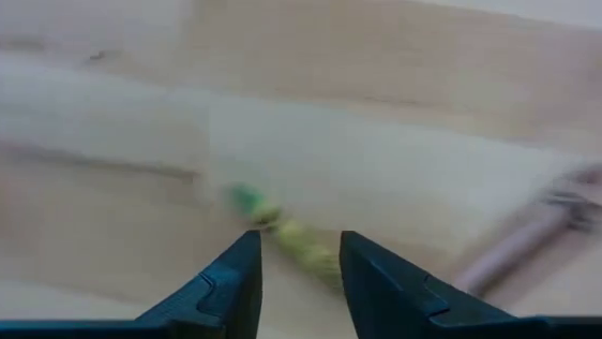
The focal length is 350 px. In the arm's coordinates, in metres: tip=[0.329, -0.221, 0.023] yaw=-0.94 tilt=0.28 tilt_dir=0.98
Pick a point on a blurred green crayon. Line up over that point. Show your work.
Blurred green crayon: pixel (284, 235)
Where the gripper would land: (310, 233)
Gap right in the image ≈ -0.011 m
Gap up in the image ≈ -0.001 m
Image right, in the arm's axes = (cos(yaw), sin(yaw)) = (cos(-0.94), sin(-0.94)) = (0.590, -0.808)
Image up, in the arm's axes = (-sin(yaw), cos(yaw)) = (0.808, 0.590)
Move = gap right × image right + gap up × image up = -0.011 × (0.590, -0.808) + (-0.001) × (0.808, 0.590) = (-0.007, 0.008) m
Goal = tip + move = (0.329, -0.221) + (-0.007, 0.008) = (0.322, -0.213) m
Distance to move = √((-0.007)² + 0.008²) = 0.011 m
Lined up already (within 0.02 m)? 0.011 < 0.02, so yes
